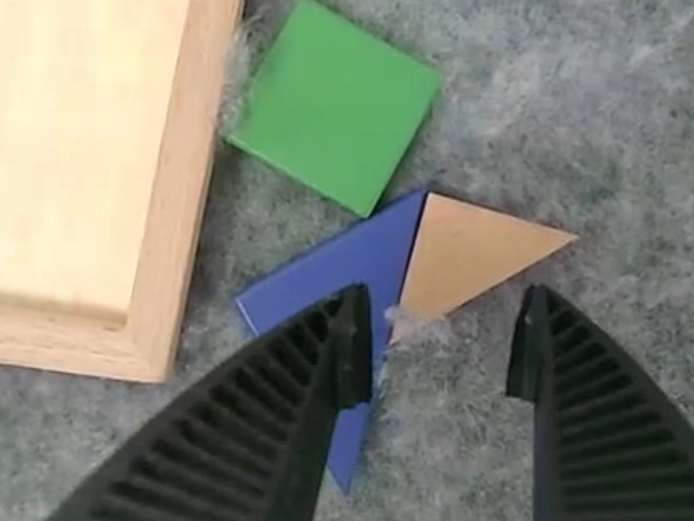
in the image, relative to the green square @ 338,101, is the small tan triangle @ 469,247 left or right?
Right.

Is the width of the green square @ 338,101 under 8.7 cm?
Yep.

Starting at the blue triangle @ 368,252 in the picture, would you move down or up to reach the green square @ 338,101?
Up.

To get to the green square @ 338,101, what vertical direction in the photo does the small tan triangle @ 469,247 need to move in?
Up.

